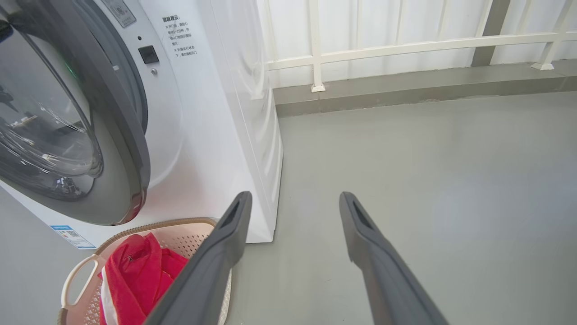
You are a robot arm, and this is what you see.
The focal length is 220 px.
the washing machine at column 216, row 135 depth (from camera):
37.9 cm
the spot at pixel column 139, row 246 depth (from camera):
45.3 cm
the spot at pixel column 327, row 239 depth (from camera):
60.0 cm
the spot at pixel column 226, row 86 depth (from camera):
34.2 cm
